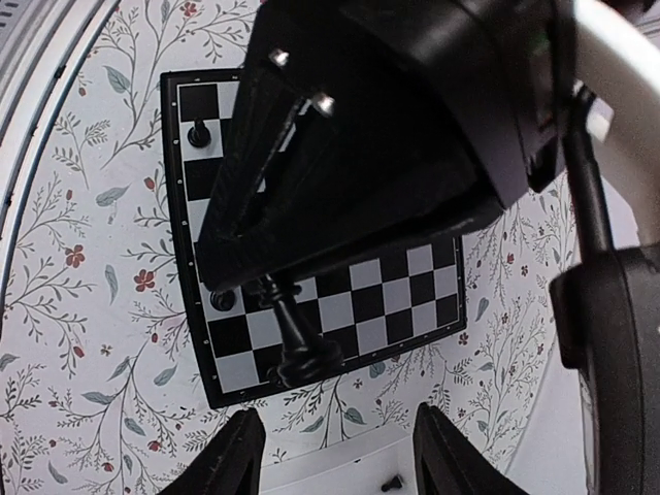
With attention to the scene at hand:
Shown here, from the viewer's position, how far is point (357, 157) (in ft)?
0.199

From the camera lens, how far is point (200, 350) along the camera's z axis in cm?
25.8

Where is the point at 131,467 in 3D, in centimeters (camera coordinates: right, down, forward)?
(-18.6, 20.7, 24.5)

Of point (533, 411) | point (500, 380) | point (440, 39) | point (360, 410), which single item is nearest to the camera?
point (440, 39)

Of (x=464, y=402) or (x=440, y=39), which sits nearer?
(x=440, y=39)

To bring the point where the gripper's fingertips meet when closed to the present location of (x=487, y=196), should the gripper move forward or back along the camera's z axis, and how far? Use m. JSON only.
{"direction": "back", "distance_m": 0.020}

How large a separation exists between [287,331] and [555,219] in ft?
1.732

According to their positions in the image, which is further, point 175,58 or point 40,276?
point 175,58

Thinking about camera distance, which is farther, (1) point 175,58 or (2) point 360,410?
(2) point 360,410

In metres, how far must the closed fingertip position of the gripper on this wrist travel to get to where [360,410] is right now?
0.276

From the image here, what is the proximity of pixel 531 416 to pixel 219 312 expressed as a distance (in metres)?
0.544

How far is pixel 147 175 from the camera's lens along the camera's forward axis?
0.828 ft

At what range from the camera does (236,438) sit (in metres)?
0.078

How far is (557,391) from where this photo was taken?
18.93 inches

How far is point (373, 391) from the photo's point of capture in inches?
13.60

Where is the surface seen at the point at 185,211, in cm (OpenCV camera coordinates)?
(-11.1, -2.5, 25.1)

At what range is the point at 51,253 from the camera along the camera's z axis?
220 mm

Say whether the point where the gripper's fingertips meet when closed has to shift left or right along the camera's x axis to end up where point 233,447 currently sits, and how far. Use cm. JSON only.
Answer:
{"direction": "left", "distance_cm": 2.5}

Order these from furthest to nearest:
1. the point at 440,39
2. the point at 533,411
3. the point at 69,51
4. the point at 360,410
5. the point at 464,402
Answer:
the point at 533,411, the point at 464,402, the point at 360,410, the point at 69,51, the point at 440,39

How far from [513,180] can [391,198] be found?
0.101ft

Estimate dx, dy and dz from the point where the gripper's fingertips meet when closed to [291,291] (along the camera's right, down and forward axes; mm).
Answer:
(-13, -39, 4)

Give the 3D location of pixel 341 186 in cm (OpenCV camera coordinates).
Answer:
(0.2, -1.1, 6.5)

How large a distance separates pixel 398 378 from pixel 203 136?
0.305 meters

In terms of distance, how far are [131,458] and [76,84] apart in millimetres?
333

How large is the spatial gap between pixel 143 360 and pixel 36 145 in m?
0.201

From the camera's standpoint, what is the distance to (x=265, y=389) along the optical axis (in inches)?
11.09

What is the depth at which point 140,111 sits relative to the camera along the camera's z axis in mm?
246
